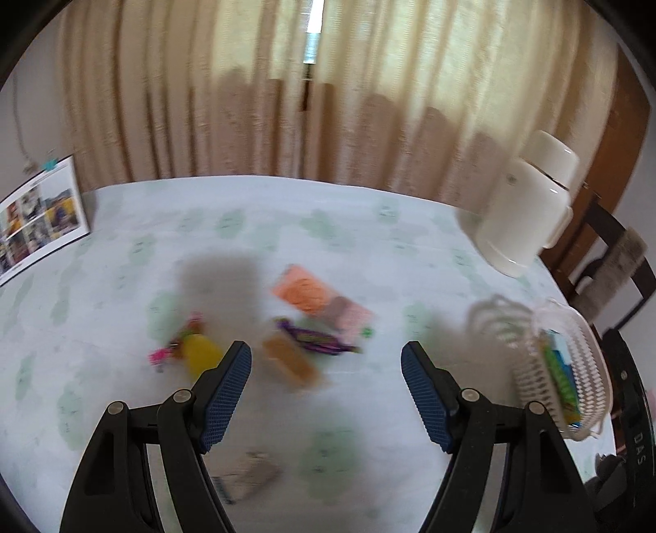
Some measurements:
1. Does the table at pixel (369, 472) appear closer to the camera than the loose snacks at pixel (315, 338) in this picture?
yes
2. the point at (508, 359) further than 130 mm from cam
yes
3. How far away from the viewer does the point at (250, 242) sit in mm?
310 mm
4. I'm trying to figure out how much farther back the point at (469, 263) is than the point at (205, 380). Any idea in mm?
275 mm
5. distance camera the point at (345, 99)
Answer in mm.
566 mm
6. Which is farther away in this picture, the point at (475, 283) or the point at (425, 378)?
the point at (475, 283)
